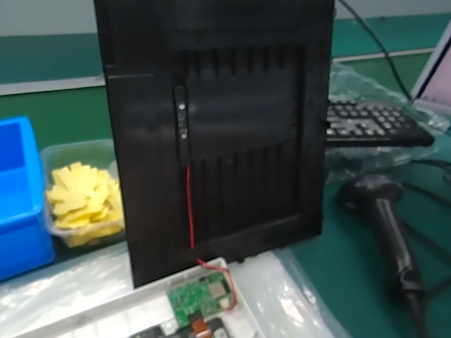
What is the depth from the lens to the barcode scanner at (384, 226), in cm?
38.7
